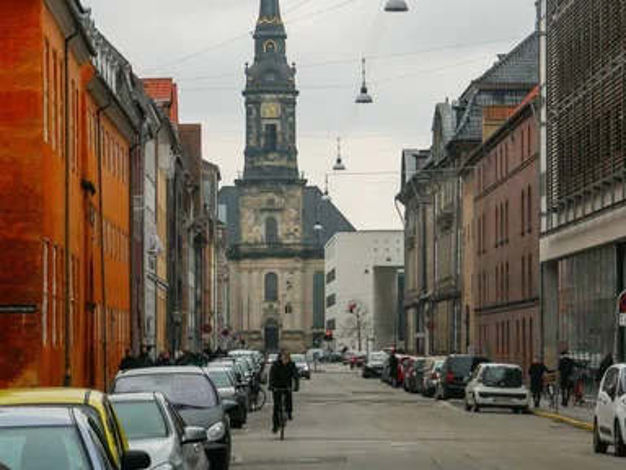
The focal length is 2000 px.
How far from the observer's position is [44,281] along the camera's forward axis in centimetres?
4333

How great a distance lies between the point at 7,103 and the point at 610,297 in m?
22.1

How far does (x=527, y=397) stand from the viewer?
186 ft

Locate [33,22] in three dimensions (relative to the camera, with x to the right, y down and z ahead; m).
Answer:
(-5.97, -4.54, 42.79)

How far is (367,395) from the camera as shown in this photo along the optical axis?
79322mm

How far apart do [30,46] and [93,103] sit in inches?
553

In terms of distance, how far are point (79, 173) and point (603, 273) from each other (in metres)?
16.4

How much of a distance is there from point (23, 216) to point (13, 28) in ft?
13.2

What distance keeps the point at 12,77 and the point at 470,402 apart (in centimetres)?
2047

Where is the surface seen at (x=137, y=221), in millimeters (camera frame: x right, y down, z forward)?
(-6633, -525, 75943)

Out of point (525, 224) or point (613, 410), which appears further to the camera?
point (525, 224)

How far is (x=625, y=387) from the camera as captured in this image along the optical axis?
107 ft

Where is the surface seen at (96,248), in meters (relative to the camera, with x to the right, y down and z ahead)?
(-6.25, 0.40, 58.11)

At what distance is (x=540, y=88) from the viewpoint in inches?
2704

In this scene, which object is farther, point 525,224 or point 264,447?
point 525,224

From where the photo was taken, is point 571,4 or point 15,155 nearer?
point 15,155

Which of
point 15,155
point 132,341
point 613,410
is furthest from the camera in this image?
point 132,341

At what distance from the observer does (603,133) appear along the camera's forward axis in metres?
55.2

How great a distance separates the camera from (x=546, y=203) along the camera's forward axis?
67418 millimetres

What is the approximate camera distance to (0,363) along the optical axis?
138 ft

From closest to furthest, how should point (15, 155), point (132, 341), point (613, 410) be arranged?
1. point (613, 410)
2. point (15, 155)
3. point (132, 341)

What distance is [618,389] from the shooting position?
32.8 meters

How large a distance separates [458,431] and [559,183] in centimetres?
2228
